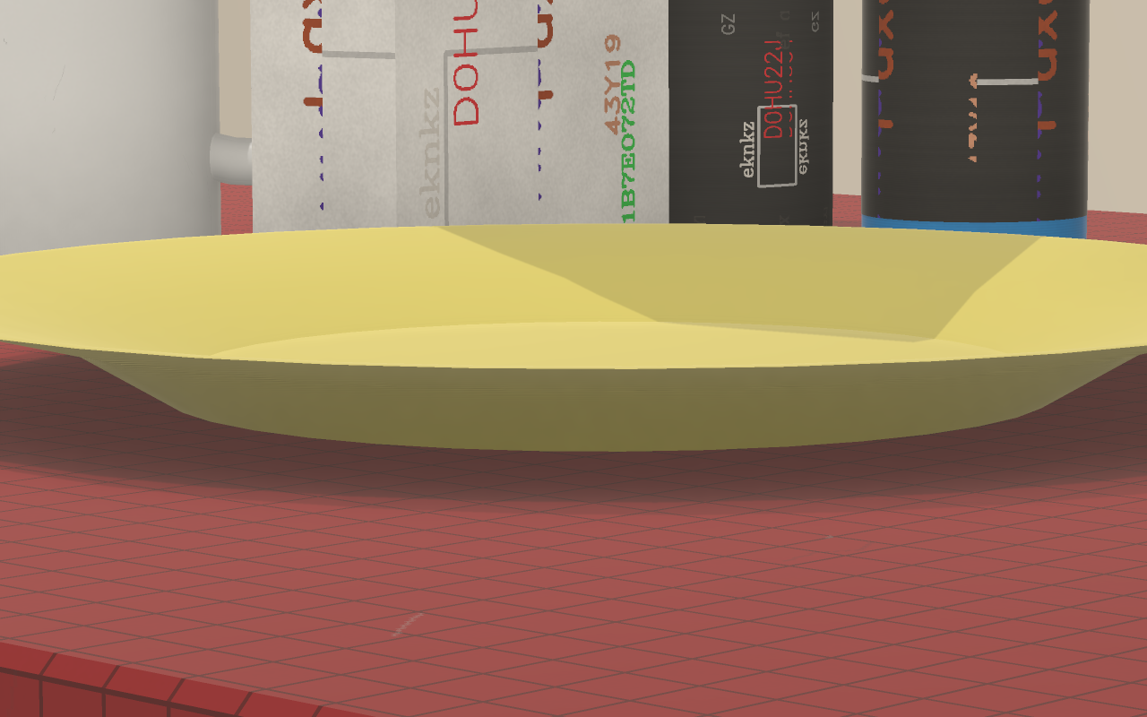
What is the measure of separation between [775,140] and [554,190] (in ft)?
0.228

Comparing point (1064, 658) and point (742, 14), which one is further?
point (742, 14)

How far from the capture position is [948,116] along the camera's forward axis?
76.7 cm

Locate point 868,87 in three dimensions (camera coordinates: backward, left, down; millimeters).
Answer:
(-781, -57, -52)

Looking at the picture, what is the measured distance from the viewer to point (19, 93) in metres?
0.804

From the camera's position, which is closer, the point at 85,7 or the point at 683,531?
the point at 683,531

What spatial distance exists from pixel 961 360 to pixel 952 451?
0.125 ft

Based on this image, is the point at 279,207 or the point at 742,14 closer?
the point at 279,207

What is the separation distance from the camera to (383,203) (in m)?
0.757

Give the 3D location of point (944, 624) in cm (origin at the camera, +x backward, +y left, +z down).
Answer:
(-43.2, -3.9, 2.8)

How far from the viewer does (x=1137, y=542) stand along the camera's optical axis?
0.485 meters

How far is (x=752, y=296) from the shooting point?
0.704 meters

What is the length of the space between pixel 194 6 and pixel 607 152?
0.092m

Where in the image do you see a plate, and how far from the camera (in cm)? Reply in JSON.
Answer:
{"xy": [590, 323], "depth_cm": 69.6}

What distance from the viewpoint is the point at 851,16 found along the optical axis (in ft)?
15.379

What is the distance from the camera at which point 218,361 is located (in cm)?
53.4

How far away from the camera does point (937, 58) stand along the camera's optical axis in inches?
30.19
